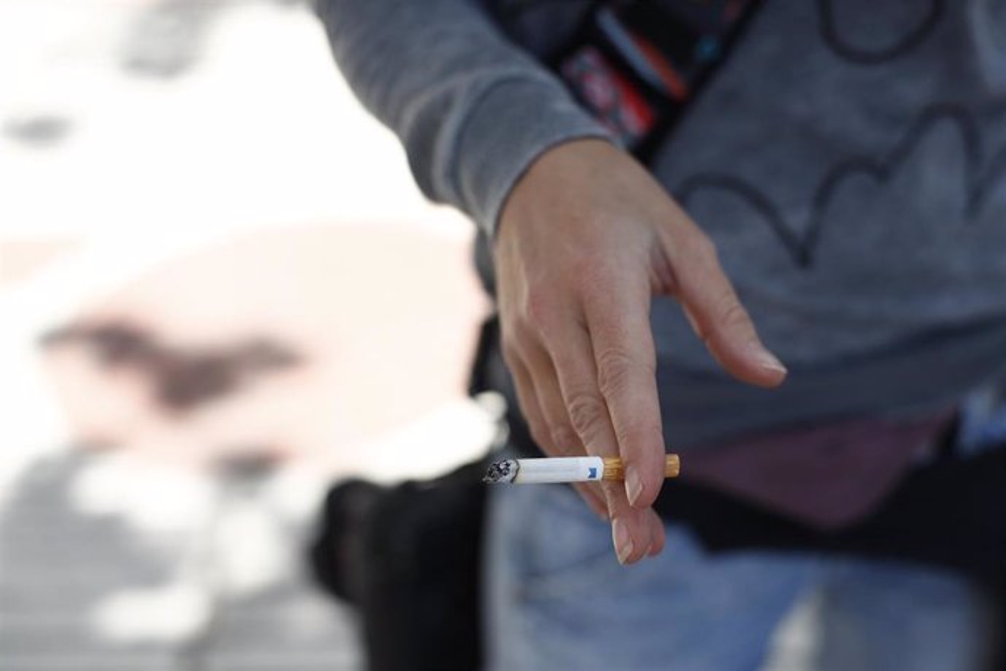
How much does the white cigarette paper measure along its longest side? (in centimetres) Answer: 5 cm.
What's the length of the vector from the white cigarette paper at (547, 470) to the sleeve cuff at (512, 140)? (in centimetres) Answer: Somewhere around 26 cm.
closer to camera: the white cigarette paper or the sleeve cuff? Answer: The white cigarette paper is in front.
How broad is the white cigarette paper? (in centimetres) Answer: It's about 1 cm across.
